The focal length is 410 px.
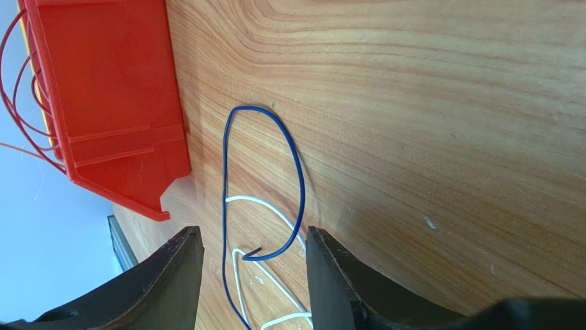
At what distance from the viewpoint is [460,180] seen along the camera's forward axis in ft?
0.35

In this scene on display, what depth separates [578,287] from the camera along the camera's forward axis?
88 millimetres

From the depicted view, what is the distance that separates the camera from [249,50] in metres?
0.18

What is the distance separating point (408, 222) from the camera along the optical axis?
0.406 ft

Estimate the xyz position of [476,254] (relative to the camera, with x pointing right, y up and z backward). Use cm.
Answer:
(4.6, -2.3, -10.6)

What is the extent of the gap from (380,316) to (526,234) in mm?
48

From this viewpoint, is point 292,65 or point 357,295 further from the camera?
point 292,65

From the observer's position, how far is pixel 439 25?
4.08 inches

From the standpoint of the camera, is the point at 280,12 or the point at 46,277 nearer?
the point at 280,12

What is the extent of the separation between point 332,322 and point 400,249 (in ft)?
0.15

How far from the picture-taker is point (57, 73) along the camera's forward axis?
0.23 m

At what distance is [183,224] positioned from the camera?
327 millimetres

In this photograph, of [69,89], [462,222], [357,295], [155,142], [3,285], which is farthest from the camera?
[3,285]

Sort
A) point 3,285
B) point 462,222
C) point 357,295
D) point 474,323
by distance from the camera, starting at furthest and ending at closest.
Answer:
1. point 3,285
2. point 462,222
3. point 357,295
4. point 474,323

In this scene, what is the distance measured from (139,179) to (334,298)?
20.4 cm

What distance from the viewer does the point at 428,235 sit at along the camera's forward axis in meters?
0.12

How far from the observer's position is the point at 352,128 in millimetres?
137

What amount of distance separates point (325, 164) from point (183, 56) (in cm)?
14.2

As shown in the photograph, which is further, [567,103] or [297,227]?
[297,227]

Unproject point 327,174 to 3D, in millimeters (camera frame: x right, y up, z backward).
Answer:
(12, -4, -152)

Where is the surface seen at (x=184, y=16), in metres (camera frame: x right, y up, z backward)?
(-0.063, 0.086, -0.237)

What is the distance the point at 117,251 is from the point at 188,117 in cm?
58.1

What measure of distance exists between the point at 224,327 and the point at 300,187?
178 mm
